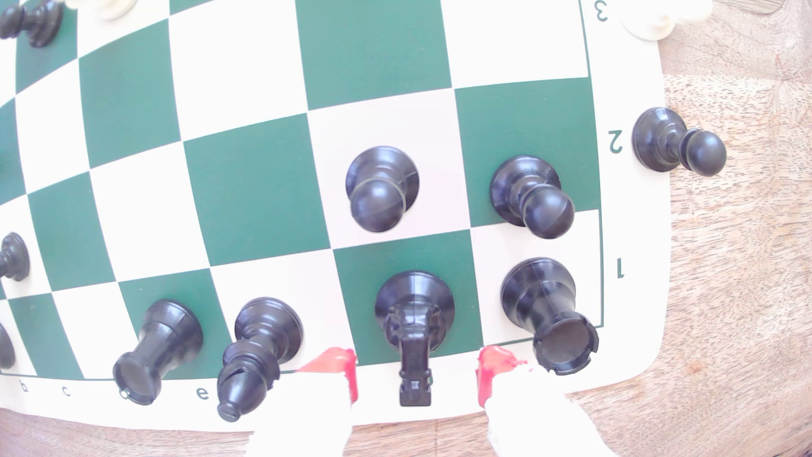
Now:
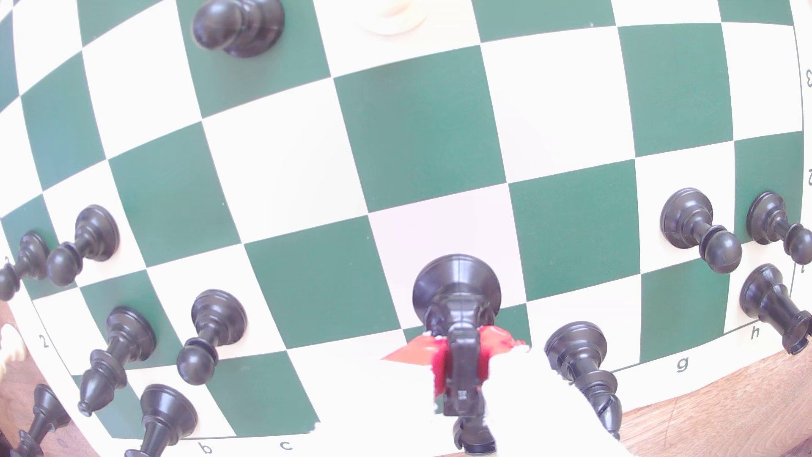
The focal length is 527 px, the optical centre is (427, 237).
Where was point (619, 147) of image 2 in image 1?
[289, 101]
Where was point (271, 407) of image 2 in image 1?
[50, 348]
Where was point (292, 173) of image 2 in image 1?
[52, 136]
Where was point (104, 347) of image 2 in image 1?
out of view
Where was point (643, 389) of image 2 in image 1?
[377, 400]
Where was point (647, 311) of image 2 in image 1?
[354, 297]
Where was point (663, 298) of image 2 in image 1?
[373, 284]
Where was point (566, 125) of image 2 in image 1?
[234, 81]
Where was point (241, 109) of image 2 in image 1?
[33, 87]
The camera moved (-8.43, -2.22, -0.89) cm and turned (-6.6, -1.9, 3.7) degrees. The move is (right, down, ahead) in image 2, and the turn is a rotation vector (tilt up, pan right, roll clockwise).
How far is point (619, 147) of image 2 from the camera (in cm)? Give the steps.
Same point in image 1: (289, 101)
Lens distortion: too large to triangulate
Estimated depth ≈ 12.9 cm
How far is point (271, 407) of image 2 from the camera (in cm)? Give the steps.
Same point in image 1: (50, 348)
Lens distortion: too large to triangulate
Estimated depth ≈ 16.0 cm
